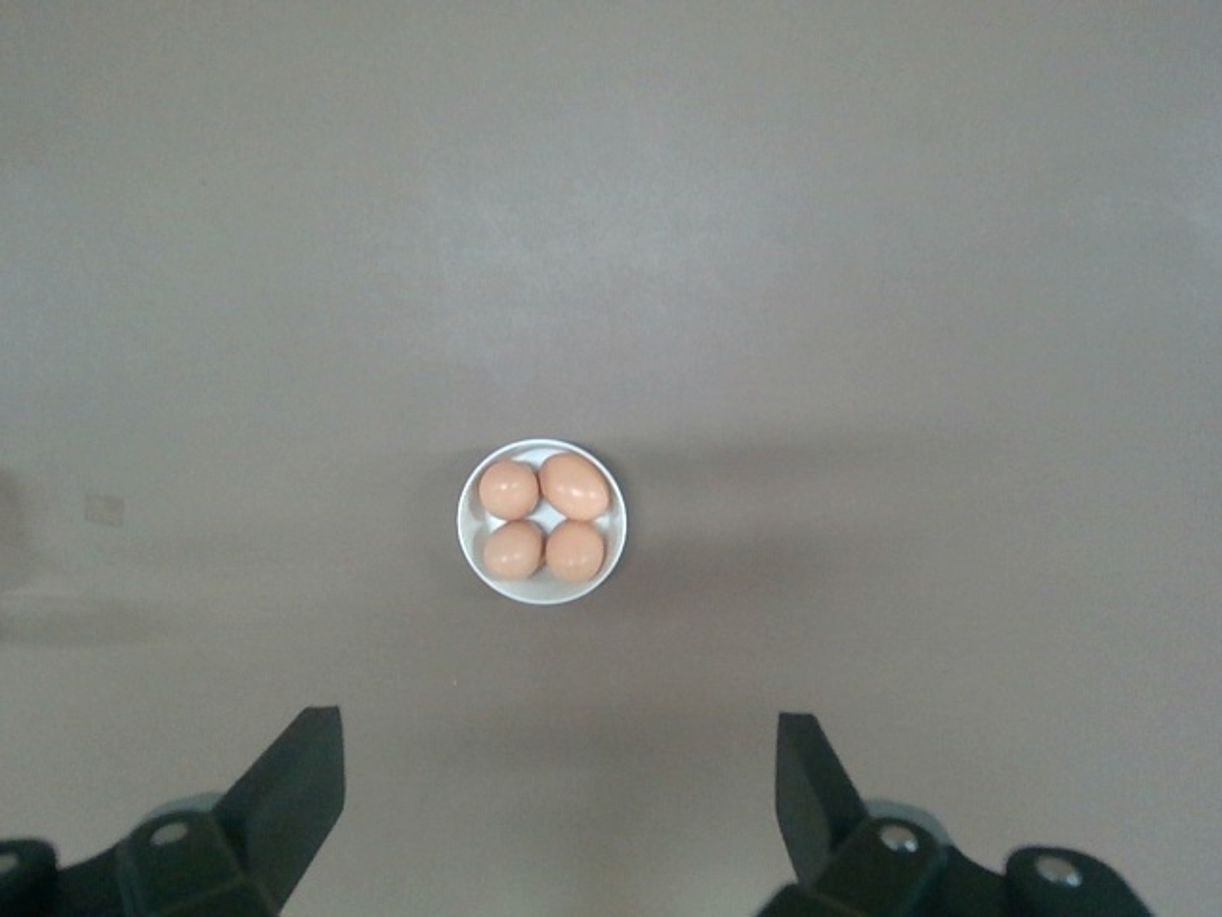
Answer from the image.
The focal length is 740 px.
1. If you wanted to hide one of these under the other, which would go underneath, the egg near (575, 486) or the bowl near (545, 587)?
the egg
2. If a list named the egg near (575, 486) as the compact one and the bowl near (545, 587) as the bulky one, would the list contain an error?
no
